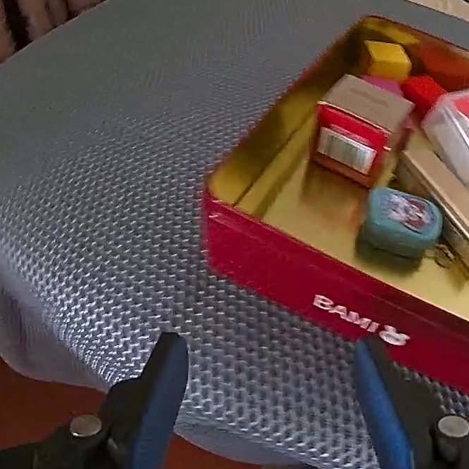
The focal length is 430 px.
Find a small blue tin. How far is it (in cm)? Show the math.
Pixel: (403, 225)
Opposite edges: (392, 253), (410, 194)
Apparent size = √((410 − 392)² + (253 − 194)²) = 62 px
Real size ≈ 3.5 cm
Depth = focal length × real size / apparent size = 430 × 3.5 / 62 = 24.3 cm
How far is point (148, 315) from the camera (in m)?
0.221
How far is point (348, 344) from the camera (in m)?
0.214
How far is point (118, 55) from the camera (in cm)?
37.0
